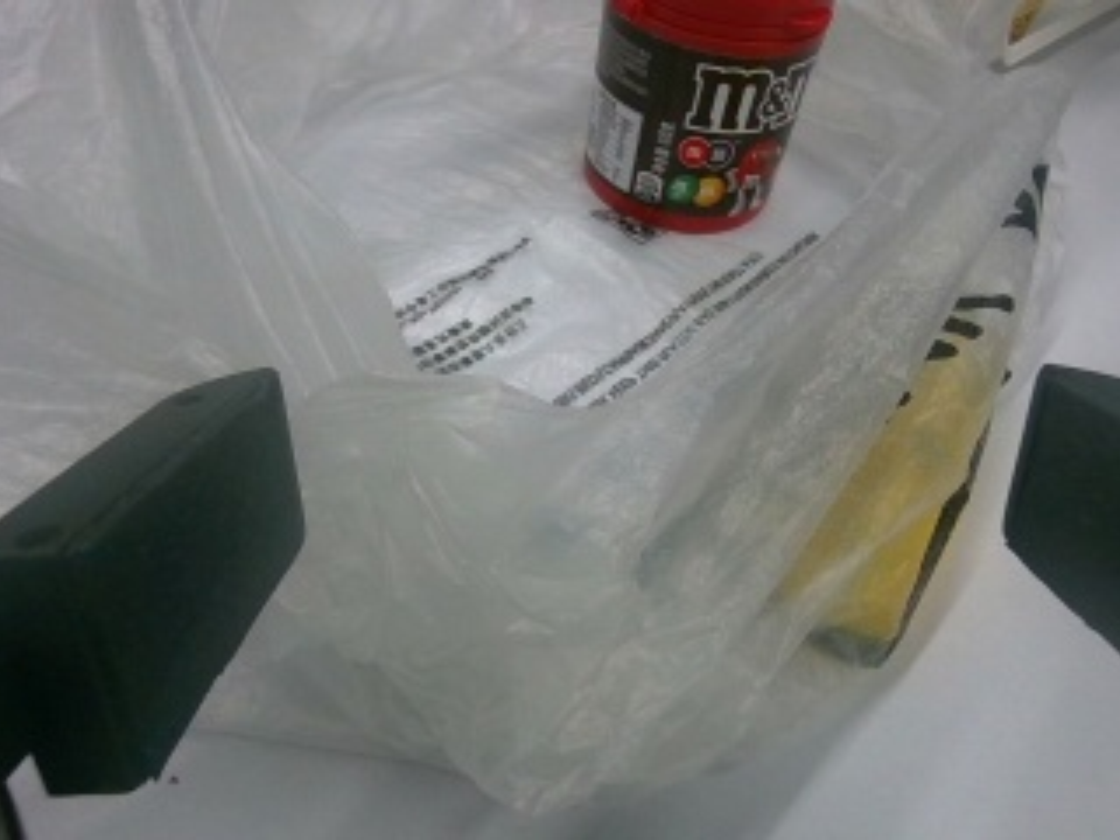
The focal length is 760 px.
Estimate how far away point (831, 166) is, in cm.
27.6
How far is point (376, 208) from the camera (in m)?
0.232
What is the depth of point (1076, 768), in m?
0.150
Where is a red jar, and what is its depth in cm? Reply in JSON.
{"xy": [705, 106], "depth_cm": 21.1}
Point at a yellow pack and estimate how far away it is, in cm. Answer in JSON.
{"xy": [890, 509], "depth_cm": 14.5}
